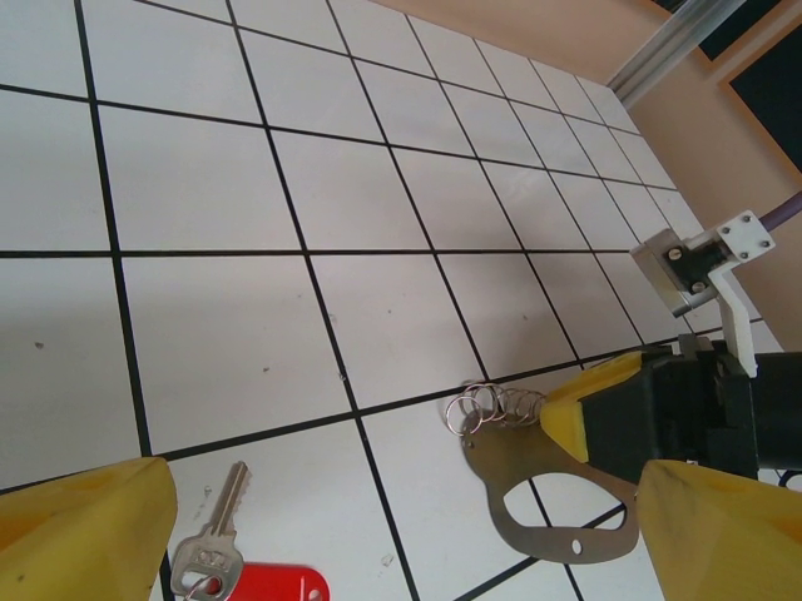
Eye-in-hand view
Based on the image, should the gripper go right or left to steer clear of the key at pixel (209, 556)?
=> right
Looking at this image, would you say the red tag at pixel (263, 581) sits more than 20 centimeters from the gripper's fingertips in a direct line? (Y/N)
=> N
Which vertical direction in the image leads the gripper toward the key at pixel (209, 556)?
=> down
